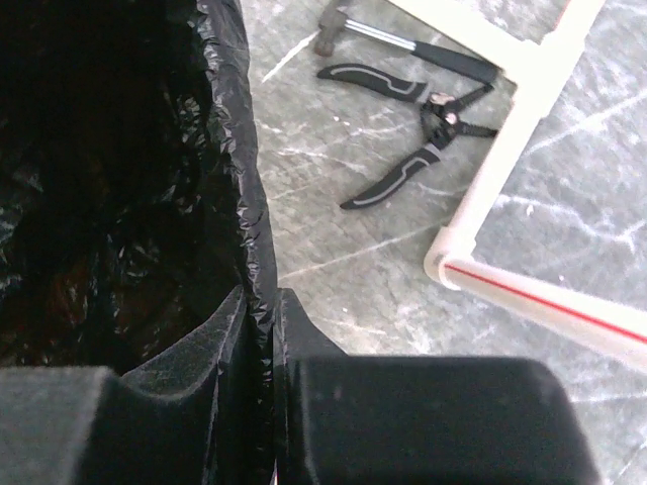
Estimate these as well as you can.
Sliding the trash bin at (59,234) straight sideways out of the frame, which way is the shorter trip, right or left?
Answer: left
Imagine wiping the image blank with a sideways stroke beginning at the right border. Does the trash bin at (59,234) vanish ahead of the centre point?
Answer: no
If the hammer at (478,70) were shoved to the left across the picture, would it head toward the middle or the edge?
Answer: the middle
If the next step is grabbing the hammer at (478,70), which way, left or right in the camera image, should the gripper head?
Answer: right
